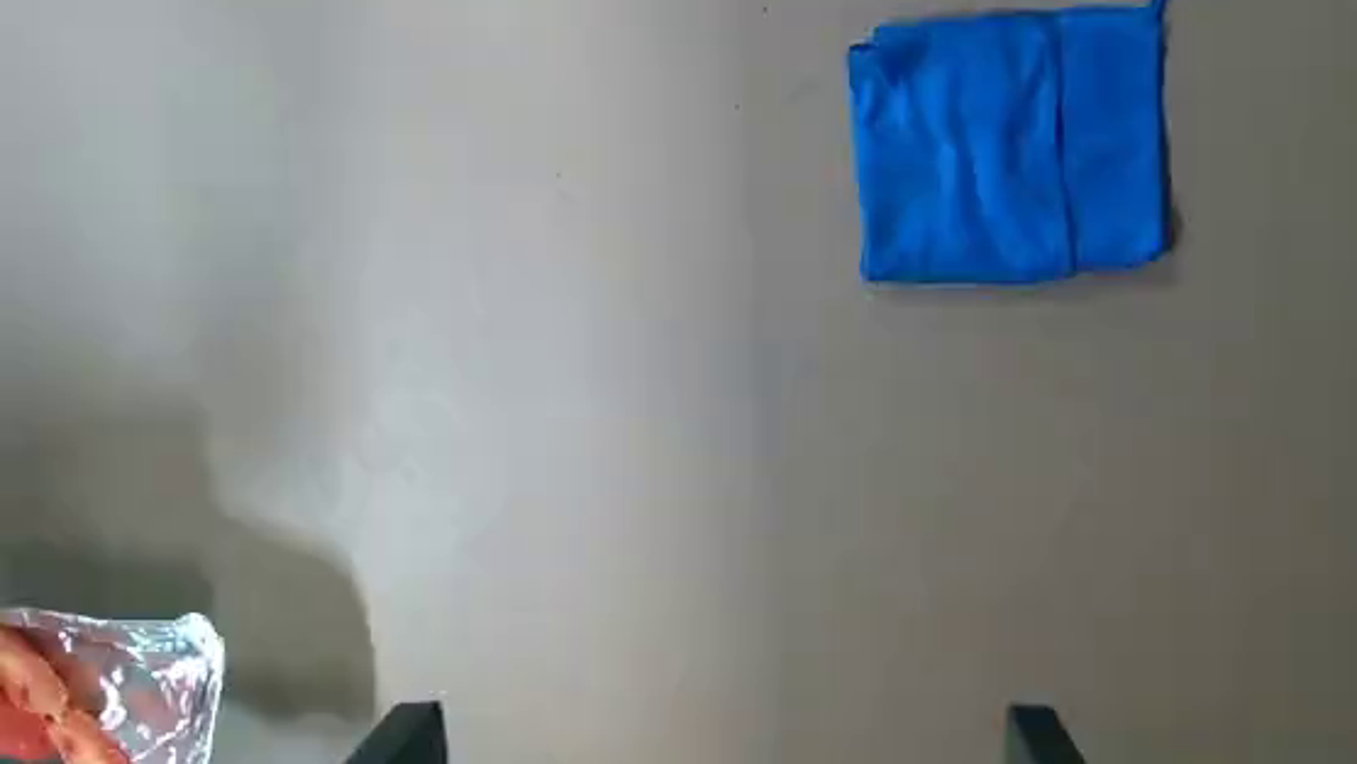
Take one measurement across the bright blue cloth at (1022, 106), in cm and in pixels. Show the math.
True span ≈ 17.0 cm
Endpoints: (853, 119), (1160, 97)
Span in the image = √((1160 − 853)² + (119 − 97)²) = 308 px
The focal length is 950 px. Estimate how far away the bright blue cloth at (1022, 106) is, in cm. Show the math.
Depth = focal length × true span / span in the image = 950 × 17.0 / 308 = 52.4 cm
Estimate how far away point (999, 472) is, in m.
0.57
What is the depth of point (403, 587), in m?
0.63
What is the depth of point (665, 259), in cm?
56.9
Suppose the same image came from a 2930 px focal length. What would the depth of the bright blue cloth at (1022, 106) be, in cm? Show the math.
Depth = focal length × true span / span in the image = 2930 × 17.0 / 308 = 161.7 cm
